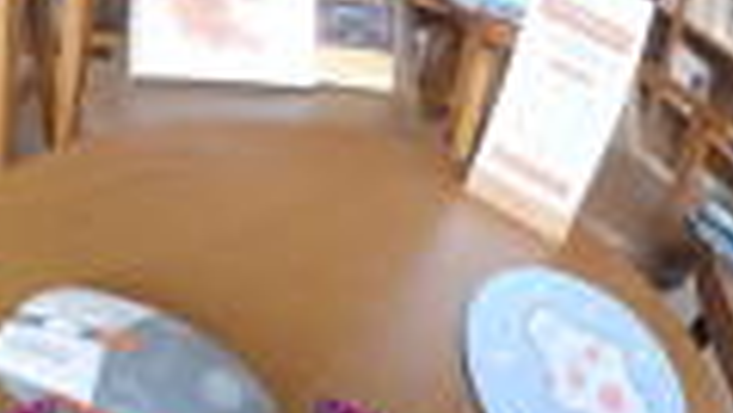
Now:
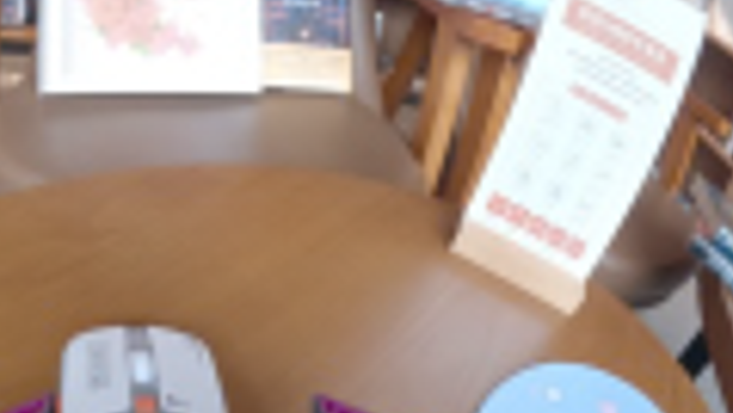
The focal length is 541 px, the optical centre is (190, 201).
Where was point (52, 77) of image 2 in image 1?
[140, 62]
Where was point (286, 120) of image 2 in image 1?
[336, 108]
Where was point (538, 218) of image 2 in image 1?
[531, 164]
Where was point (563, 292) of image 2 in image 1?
[553, 224]
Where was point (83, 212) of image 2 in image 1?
[187, 142]
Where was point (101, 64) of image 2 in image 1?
[181, 55]
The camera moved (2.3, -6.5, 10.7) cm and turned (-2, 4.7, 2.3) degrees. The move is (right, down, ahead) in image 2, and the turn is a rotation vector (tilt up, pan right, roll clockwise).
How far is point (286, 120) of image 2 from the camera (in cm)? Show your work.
In image 1: (336, 108)
Lens distortion: small
Corrected for the turn = (336, 108) rotated by (2, -4.7, -2.3) degrees = (286, 85)
Shift in y = 85 - 120 = -35 px
Pixels from centre = 85 - 201 = -116 px
Depth = (focal length · move down - pixels from centre · move ahead) / shift = (541 · (-6.5) - (-116) · 10.7) / (-35) = (-3516.5 - (-1241.2)) / (-35) = -2275.3 / (-35) = 65.0 cm
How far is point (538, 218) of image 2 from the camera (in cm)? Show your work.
In image 1: (531, 164)
Lens distortion: too large to triangulate
Depth by eye ≈ 29.6 cm
